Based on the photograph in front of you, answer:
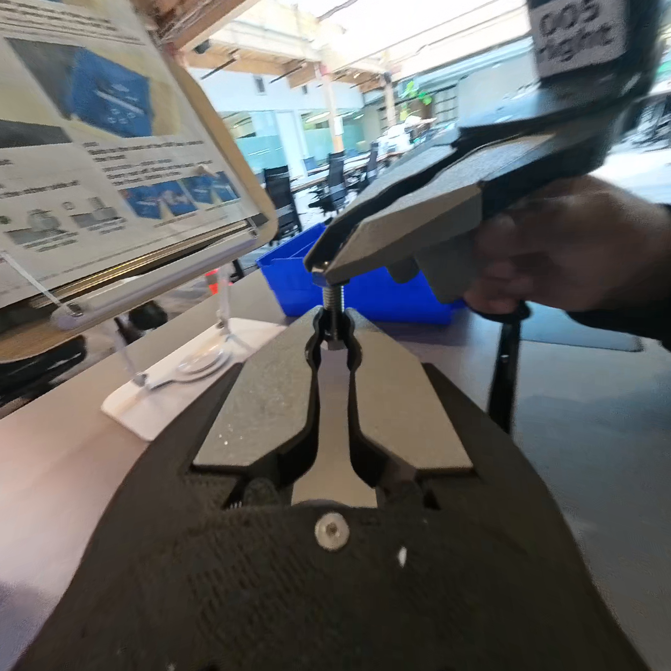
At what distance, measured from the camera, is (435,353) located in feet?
1.039

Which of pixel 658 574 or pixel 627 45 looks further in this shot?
pixel 658 574

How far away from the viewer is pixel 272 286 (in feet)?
1.447

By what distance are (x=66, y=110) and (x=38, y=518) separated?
36.0 centimetres

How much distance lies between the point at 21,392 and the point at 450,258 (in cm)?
209.5

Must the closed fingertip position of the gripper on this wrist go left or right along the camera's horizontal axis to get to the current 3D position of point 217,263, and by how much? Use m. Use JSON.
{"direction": "left", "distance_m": 0.132}

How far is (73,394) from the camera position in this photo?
411 mm

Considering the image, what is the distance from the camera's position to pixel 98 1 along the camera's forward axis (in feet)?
0.937

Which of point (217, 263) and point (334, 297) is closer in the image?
point (334, 297)

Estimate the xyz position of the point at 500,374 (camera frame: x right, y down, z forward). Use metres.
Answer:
(0.161, 0.038, 0.275)

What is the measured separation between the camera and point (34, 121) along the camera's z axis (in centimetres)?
23.3

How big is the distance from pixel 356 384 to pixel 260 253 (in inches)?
161.40

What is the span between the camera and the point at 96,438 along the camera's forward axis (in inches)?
12.54

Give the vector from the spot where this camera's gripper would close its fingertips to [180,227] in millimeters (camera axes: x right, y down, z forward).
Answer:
(-163, -99, 144)

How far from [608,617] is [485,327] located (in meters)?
0.326

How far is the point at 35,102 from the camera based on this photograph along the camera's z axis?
0.236 metres

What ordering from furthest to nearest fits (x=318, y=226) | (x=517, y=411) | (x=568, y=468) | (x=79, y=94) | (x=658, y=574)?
(x=318, y=226) → (x=79, y=94) → (x=517, y=411) → (x=568, y=468) → (x=658, y=574)

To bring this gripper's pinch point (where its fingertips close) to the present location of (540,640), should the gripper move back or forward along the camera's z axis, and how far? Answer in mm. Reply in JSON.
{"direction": "back", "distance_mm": 114}

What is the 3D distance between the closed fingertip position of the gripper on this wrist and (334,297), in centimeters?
2.7

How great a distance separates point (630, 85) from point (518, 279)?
8.7 centimetres

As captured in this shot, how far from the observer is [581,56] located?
131mm

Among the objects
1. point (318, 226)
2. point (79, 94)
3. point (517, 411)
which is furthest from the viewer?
point (318, 226)

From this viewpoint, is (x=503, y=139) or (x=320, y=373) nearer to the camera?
(x=503, y=139)

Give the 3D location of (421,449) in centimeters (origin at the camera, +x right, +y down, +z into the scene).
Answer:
(2.1, 2.8, 6.8)

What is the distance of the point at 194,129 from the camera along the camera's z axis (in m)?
0.331

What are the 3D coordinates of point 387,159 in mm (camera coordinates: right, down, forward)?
(882, -3016, 4816)

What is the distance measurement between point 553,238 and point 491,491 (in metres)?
0.139
